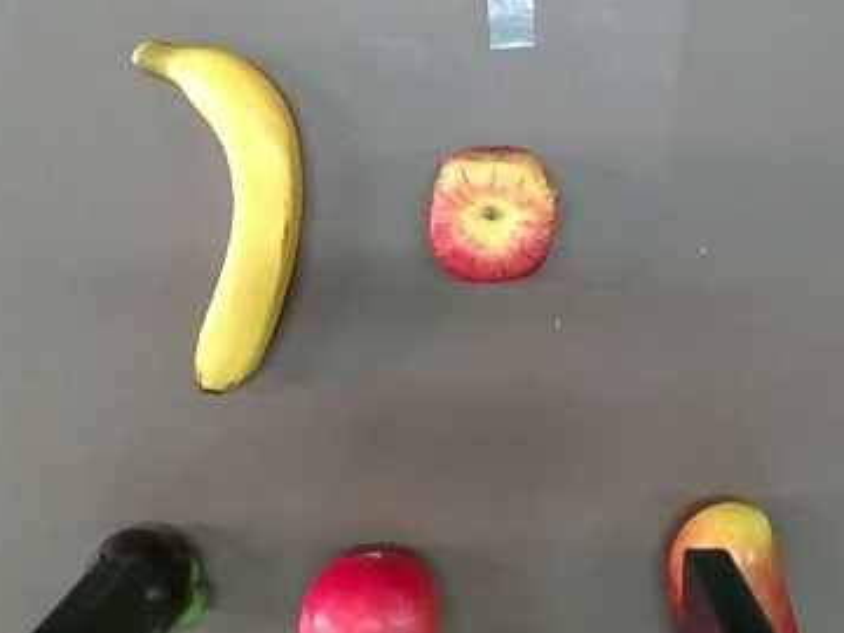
[request] Suppose a hand presses on the camera-view left side of the long curved yellow banana at pixel (233,97) and shoves it sideways; will the long curved yellow banana at pixel (233,97) go toward the gripper or away from the gripper?
[reply] toward the gripper
[request] After mirroring the image horizontally, which of the two has the larger x coordinate, the long curved yellow banana at pixel (233,97) or the red-and-yellow apple at pixel (734,526)?
[reply] the long curved yellow banana
